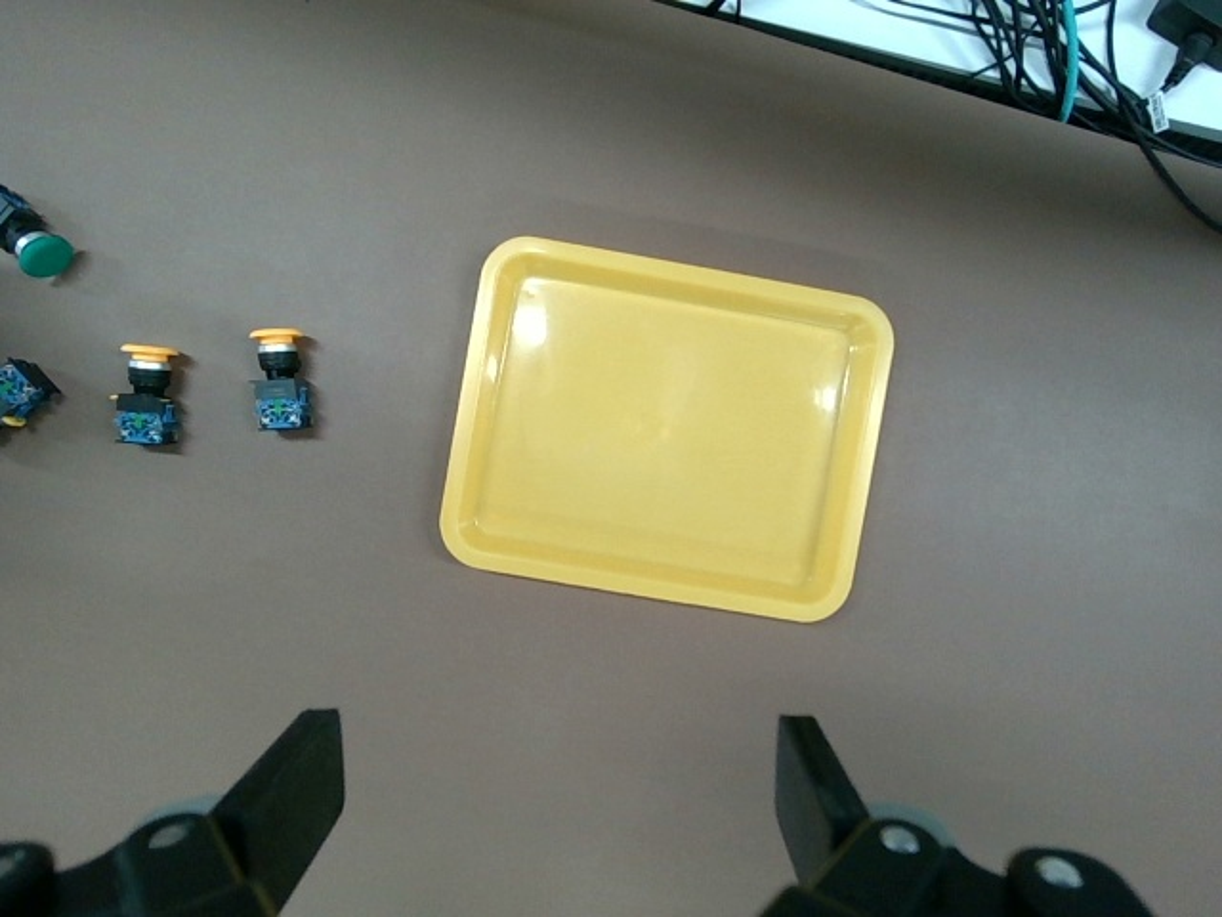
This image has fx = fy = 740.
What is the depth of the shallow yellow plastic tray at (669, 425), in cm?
59.4
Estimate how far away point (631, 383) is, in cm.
61.0
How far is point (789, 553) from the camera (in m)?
0.62
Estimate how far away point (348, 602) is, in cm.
60.7
